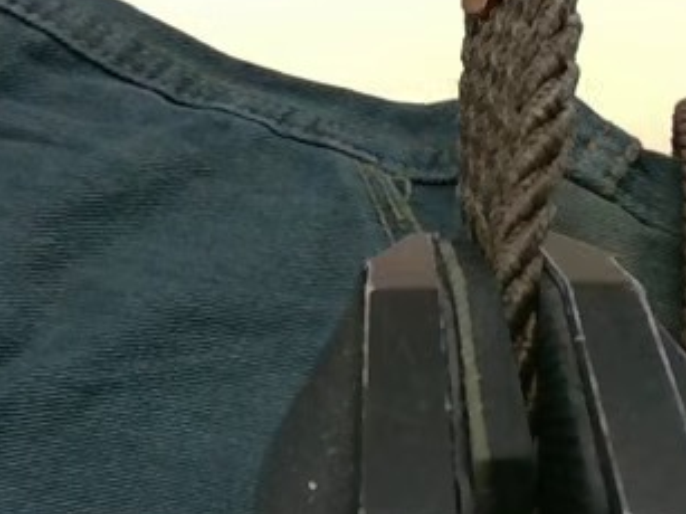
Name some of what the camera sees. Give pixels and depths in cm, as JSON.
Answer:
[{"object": "braided belt", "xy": [521, 90], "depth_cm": 8.7}]

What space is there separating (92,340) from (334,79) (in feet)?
0.389

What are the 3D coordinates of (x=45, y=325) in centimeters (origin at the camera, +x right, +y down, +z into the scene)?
(-7.2, 1.6, 22.2)

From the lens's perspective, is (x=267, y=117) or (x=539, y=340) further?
(x=267, y=117)

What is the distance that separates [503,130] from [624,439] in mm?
39

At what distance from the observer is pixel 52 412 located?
8.15 inches

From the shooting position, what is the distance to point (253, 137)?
0.850 feet

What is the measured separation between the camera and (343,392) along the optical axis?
0.067 metres

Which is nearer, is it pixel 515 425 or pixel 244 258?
pixel 515 425

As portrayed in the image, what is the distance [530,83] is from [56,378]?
0.524ft

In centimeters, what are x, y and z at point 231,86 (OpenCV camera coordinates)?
(-3.4, -5.1, 26.9)

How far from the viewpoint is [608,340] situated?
6.8cm

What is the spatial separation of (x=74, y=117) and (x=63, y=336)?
0.230 feet

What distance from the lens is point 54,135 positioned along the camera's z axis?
0.254 metres

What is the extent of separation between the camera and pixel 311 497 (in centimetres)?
6.1

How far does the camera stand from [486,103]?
9.9 cm

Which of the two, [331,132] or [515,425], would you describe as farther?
[331,132]

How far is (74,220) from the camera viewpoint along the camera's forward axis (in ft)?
0.790
